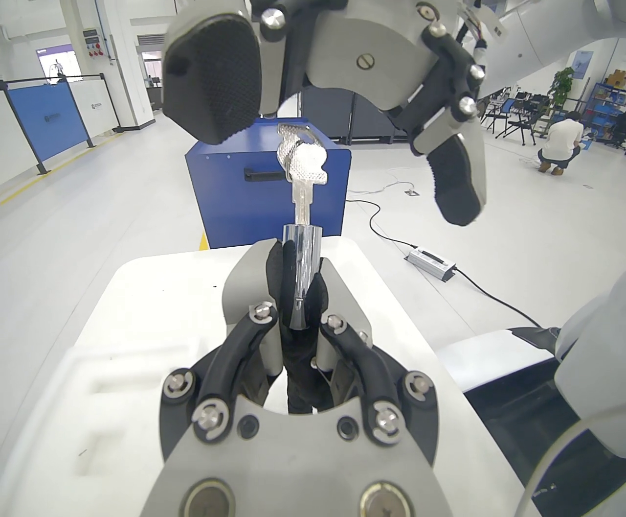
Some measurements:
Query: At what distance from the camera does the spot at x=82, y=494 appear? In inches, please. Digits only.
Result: 8.2
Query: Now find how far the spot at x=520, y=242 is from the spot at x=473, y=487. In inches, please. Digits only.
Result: 85.8
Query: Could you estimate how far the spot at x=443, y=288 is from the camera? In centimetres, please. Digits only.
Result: 135.4
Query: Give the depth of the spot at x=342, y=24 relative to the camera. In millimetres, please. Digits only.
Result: 94
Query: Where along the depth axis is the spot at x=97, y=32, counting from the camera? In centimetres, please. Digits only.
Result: 368.2
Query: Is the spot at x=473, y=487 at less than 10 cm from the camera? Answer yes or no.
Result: No
